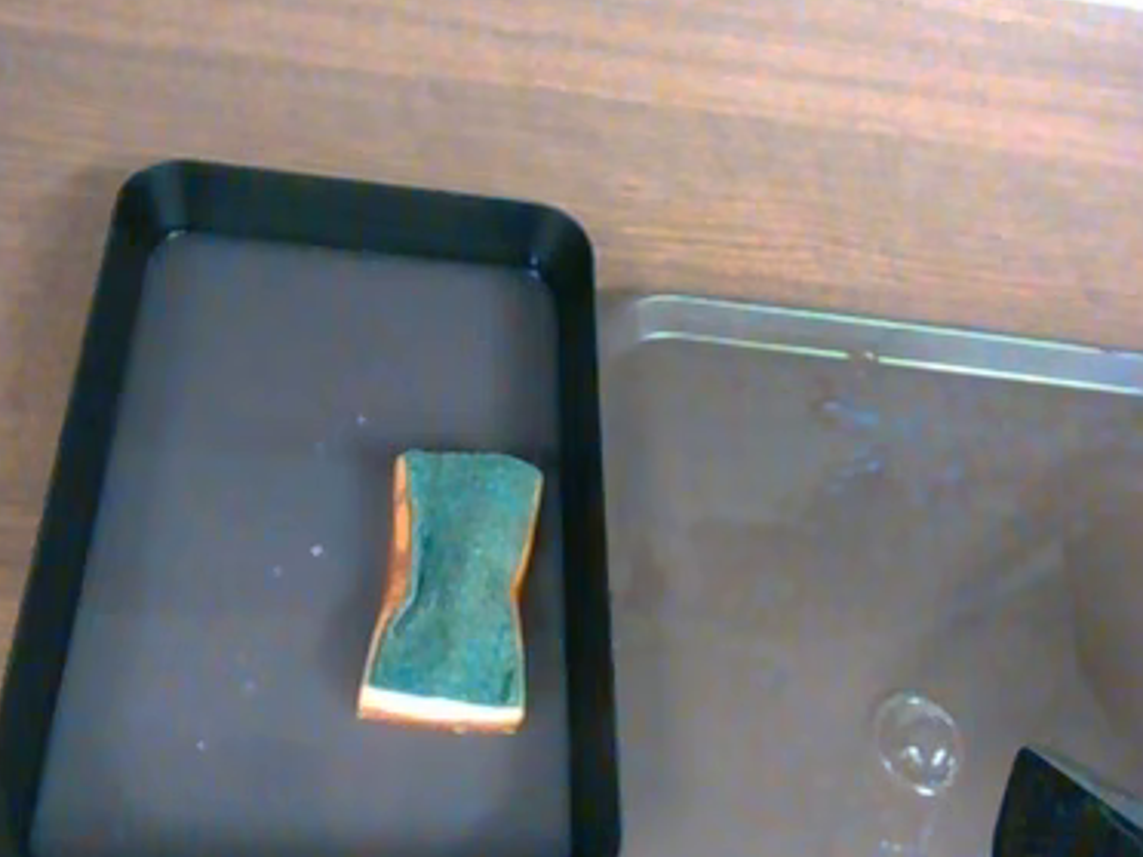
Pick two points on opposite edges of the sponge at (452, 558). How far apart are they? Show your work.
True size ≈ 9.5 cm
Endpoints: (439, 725), (461, 456)
Size in pixels = √((461 - 439)² + (725 - 456)²) = 270 px
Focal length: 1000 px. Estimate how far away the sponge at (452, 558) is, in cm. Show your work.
Distance = focal length · true size / size in pixels = 1000 · 9.5 / 270 = 35.2 cm
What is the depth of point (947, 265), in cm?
50.1
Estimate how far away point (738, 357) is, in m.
0.447
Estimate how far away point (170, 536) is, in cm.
35.8
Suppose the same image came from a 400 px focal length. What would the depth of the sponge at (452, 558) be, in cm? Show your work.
Distance = focal length · true size / size in pixels = 400 · 9.5 / 270 = 14.1 cm
